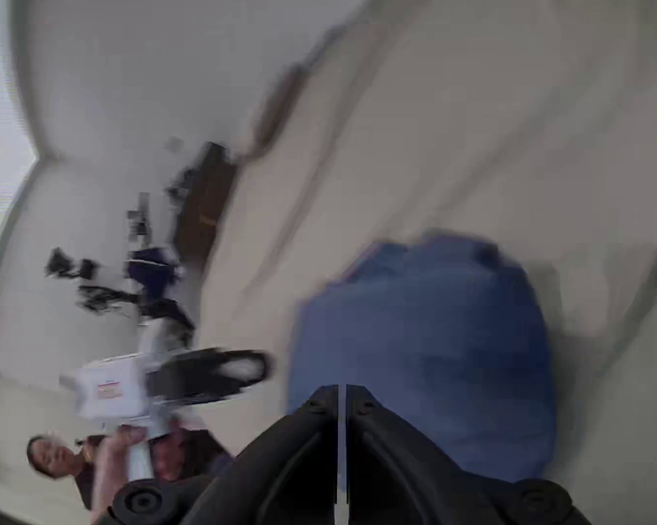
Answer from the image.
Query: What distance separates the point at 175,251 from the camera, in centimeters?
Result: That's 141.4 centimeters.
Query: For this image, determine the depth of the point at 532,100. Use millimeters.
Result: 164 millimeters or so.
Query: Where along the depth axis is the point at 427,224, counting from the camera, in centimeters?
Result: The point at 427,224 sits about 22.7 centimeters away.
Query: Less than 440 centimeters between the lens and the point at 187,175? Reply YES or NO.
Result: YES
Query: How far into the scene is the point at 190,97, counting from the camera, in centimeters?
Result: The depth is 133.5 centimeters.
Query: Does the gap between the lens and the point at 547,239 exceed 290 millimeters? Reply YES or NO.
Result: NO
